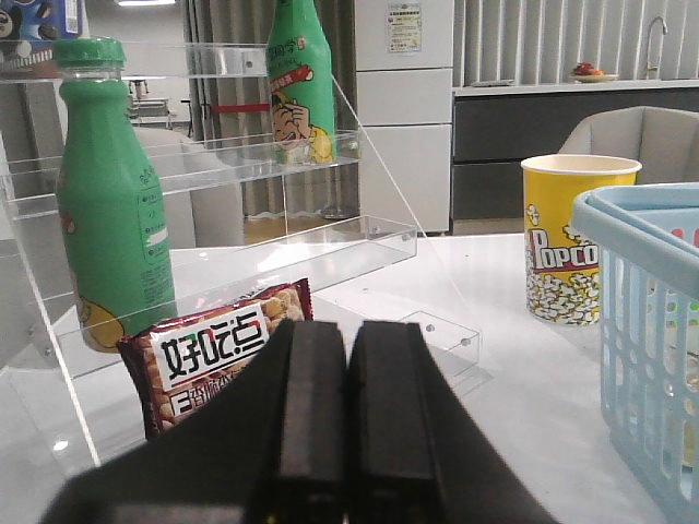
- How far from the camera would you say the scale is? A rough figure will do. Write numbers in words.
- Not in this picture.
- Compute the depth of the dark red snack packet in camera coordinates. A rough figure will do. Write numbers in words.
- Thirty-six centimetres.
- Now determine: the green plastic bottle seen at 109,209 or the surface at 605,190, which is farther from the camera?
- The surface at 605,190.
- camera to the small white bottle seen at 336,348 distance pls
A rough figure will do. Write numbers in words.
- Not in this picture.
